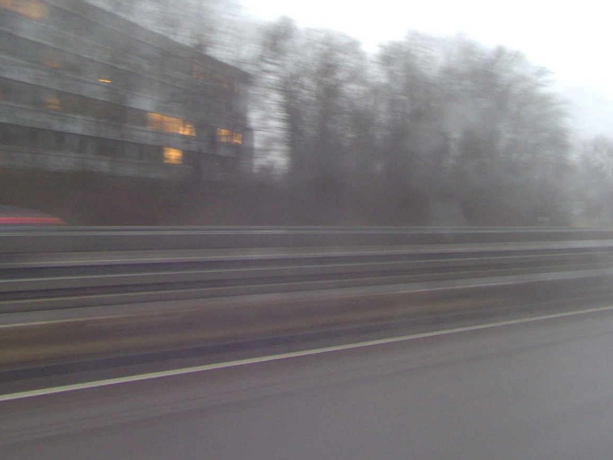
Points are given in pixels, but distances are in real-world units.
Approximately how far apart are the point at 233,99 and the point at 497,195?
80.0 feet

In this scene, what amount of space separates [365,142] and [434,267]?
25932mm

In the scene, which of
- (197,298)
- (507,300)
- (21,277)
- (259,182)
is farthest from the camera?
(259,182)

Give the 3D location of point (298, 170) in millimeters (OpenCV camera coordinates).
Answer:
(-515, -3323, 30384)

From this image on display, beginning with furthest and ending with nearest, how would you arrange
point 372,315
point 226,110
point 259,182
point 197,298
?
1. point 259,182
2. point 226,110
3. point 372,315
4. point 197,298

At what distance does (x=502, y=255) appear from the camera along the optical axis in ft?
30.0

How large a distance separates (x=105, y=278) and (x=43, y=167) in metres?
20.4

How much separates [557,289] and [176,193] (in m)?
22.0

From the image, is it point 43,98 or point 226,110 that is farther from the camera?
point 226,110

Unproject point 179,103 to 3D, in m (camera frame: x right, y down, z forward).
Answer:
(-6.80, -6.50, 26.97)

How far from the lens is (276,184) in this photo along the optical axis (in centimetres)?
3298

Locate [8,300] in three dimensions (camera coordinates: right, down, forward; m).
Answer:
(-2.89, 0.66, 4.85)

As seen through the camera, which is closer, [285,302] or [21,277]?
[21,277]

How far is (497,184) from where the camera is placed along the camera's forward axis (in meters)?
45.4

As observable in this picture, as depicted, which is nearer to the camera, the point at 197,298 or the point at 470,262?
the point at 197,298

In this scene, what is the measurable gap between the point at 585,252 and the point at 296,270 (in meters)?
6.69

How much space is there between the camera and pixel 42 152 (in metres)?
21.7

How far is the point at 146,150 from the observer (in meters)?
27.3

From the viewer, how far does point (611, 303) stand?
9.03 metres

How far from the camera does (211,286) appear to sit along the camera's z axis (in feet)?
19.9

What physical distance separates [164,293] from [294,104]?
1003 inches

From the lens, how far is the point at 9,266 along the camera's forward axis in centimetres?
549

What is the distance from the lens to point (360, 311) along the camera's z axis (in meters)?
7.16
